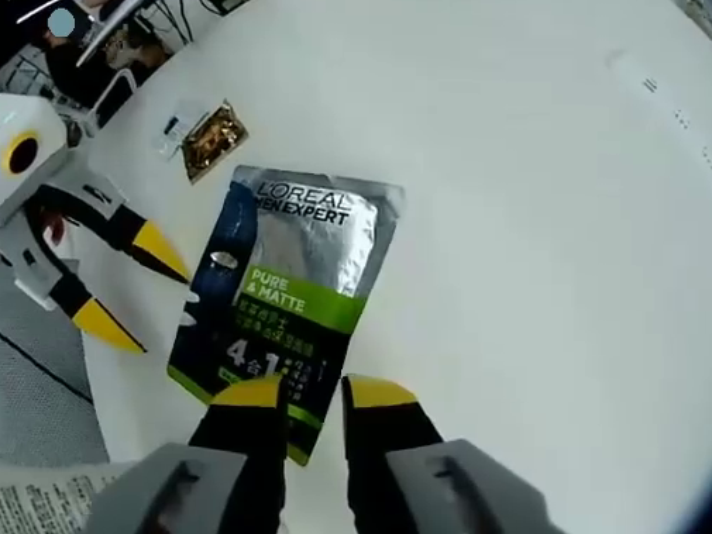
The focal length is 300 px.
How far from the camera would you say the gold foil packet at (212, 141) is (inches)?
8.4 in
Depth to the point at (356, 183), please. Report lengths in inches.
6.5 in
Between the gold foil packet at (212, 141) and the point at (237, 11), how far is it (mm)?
292 mm
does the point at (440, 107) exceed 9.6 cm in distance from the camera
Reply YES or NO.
YES
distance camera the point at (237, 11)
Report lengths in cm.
29.5 cm
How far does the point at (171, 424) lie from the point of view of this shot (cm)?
15.8 cm
